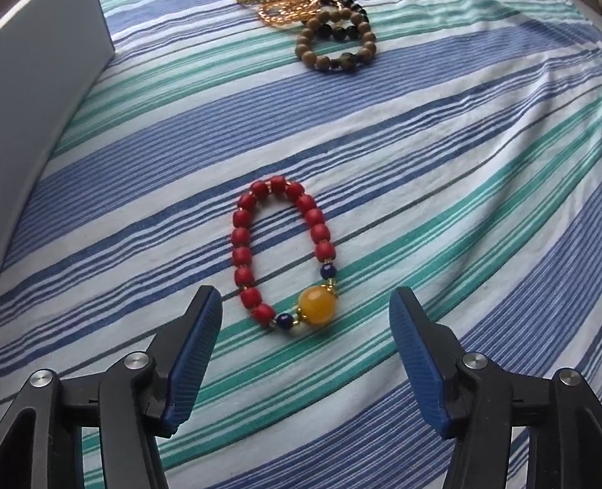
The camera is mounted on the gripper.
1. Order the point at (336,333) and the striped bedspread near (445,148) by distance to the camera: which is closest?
The point at (336,333)
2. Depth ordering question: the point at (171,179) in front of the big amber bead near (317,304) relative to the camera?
Nope
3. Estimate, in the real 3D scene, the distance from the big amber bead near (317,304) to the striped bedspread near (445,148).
5.4 inches
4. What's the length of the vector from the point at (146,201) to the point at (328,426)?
5.8 inches
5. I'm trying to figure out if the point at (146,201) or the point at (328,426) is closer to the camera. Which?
The point at (328,426)
